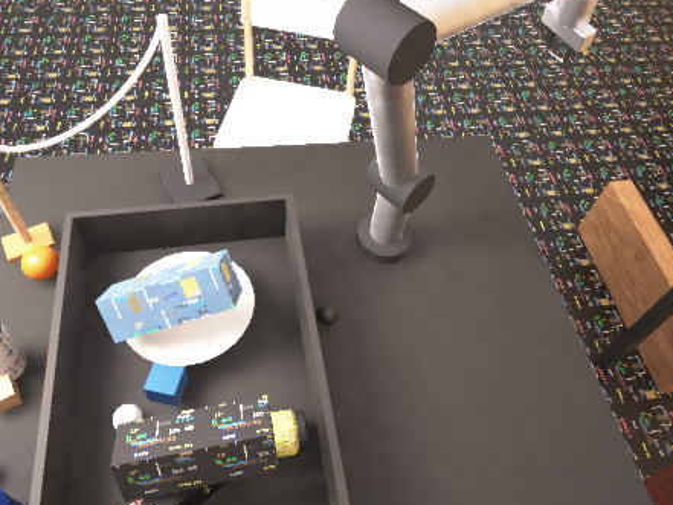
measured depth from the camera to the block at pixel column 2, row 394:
89.1 cm.
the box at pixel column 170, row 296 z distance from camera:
87.8 cm.
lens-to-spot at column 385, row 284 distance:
111.1 cm.
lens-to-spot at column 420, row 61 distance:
68.8 cm.
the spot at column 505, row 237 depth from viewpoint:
120.3 cm.
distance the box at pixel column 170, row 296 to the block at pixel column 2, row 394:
30.2 cm.
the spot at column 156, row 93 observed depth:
270.1 cm.
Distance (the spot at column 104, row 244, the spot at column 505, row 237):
79.9 cm.
